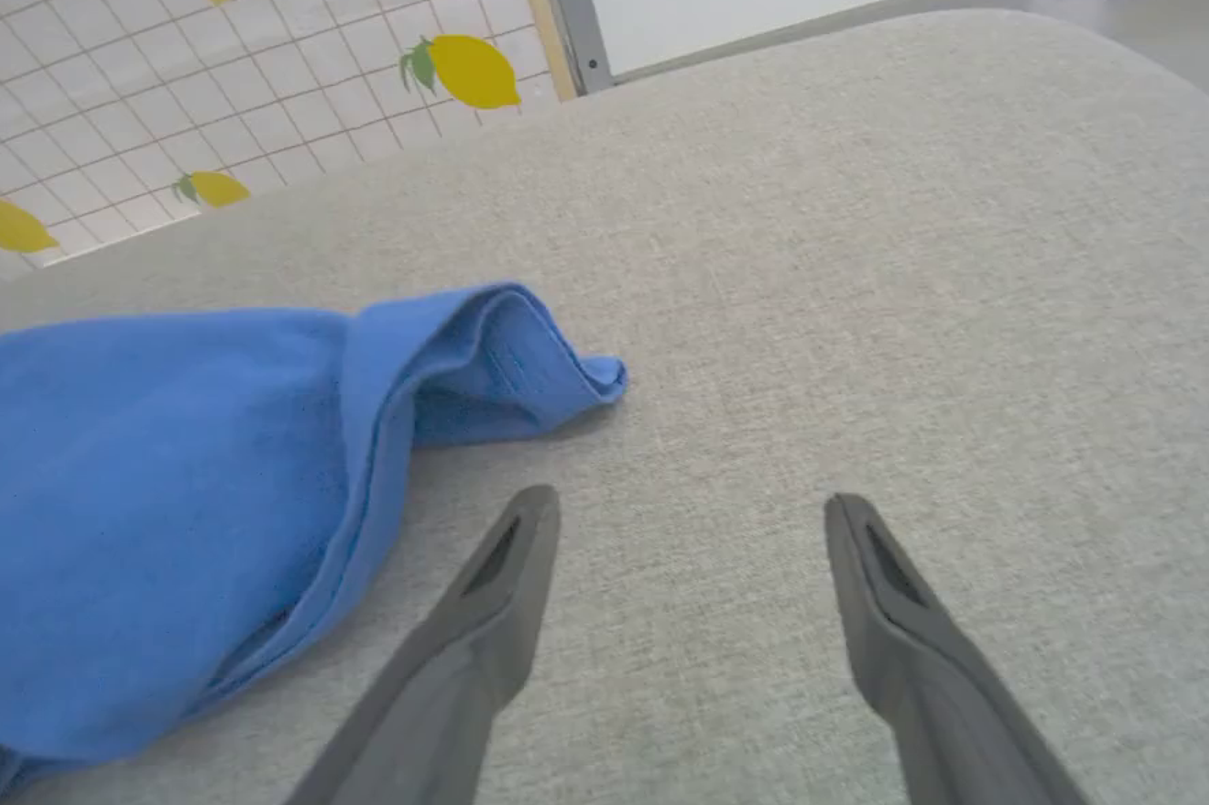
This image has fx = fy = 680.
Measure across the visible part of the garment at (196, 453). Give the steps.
Actual span ≈ 9.7 cm
Opposite edges: (168, 315), (245, 685)
Apparent span = √((245 − 168)² + (685 − 315)²) = 378 px
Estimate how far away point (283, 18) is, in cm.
67.4
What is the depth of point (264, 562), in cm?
15.9
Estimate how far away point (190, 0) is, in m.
0.645
